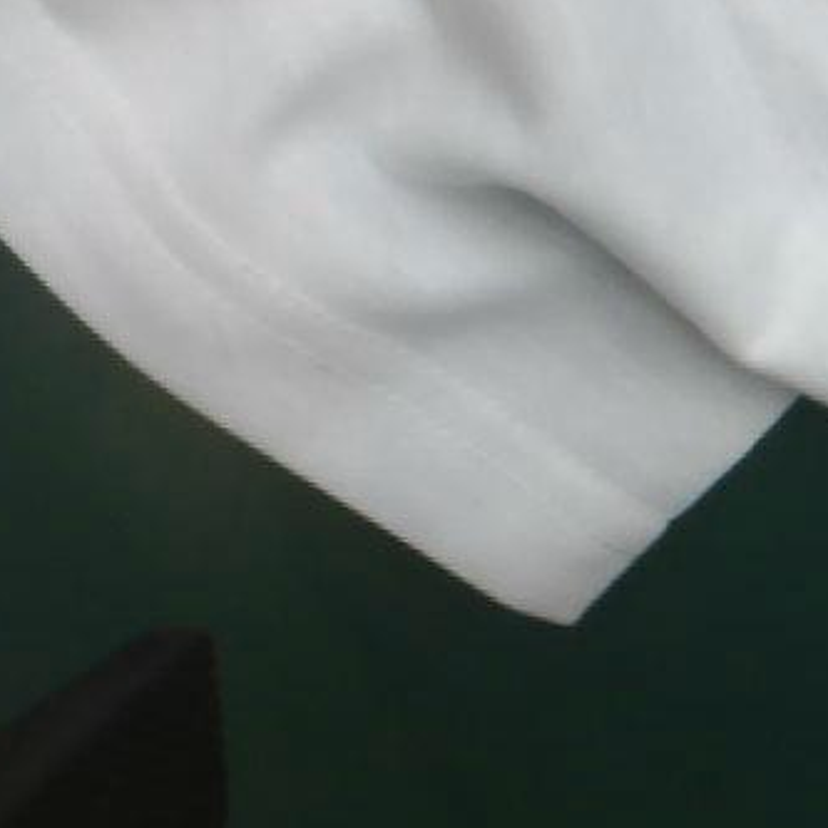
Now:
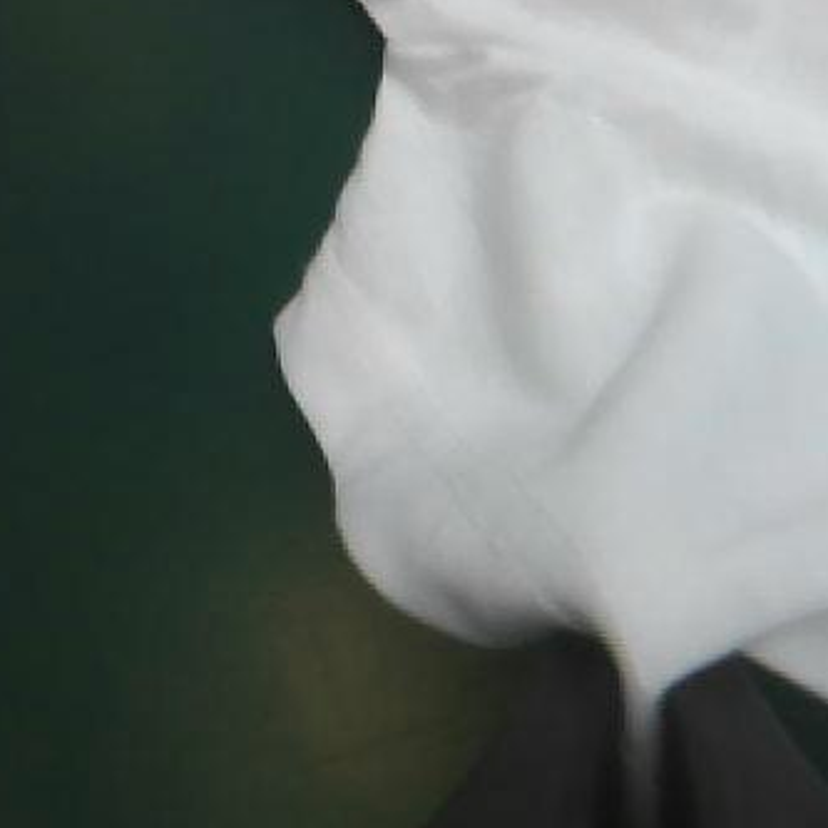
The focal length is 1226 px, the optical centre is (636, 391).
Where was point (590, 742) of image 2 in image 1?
on the gripper
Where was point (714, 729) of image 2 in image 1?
on the gripper
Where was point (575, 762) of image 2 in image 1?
on the gripper
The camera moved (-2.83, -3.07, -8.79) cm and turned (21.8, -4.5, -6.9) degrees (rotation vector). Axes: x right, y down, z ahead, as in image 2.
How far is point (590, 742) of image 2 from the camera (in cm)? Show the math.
In image 1: it moves with the camera, so can't triangulate
Estimated depth ≈ 9.4 cm
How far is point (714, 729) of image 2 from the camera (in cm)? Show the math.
In image 1: it moves with the camera, so can't triangulate
Estimated depth ≈ 9.4 cm
